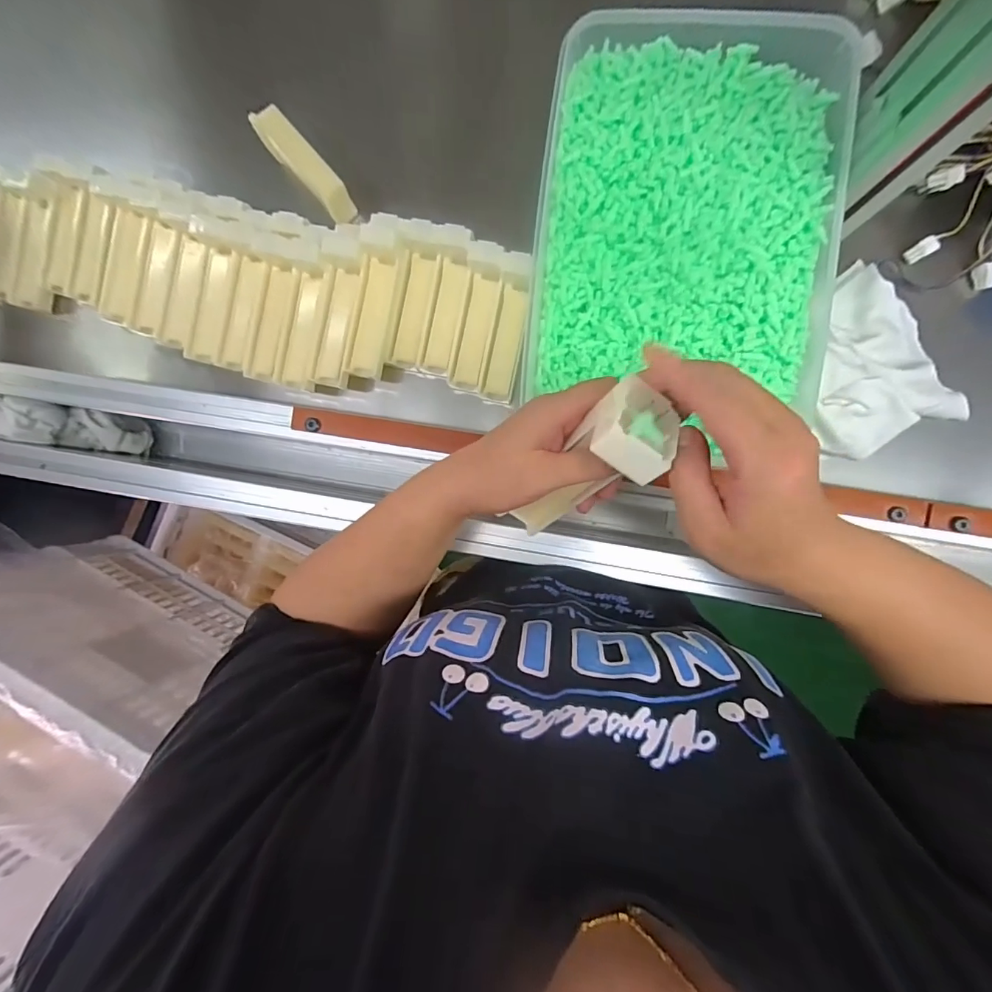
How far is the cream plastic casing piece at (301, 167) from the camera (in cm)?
49.0
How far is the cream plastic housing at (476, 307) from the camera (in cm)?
48.6
